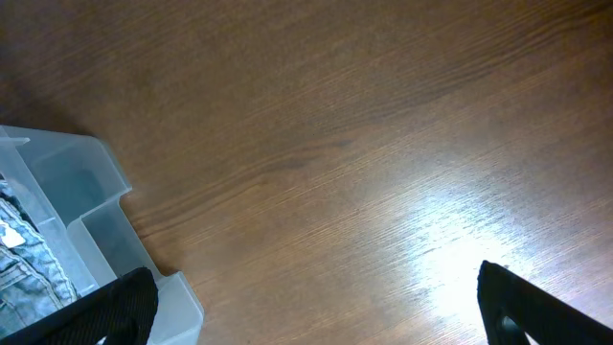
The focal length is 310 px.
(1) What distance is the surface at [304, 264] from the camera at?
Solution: 0.347 meters
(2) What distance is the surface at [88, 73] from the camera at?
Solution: 0.311 meters
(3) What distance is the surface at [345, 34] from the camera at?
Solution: 0.315 meters
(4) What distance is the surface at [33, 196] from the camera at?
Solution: 0.193 meters
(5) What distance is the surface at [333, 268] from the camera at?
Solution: 0.349 meters
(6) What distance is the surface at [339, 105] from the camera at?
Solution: 0.325 meters
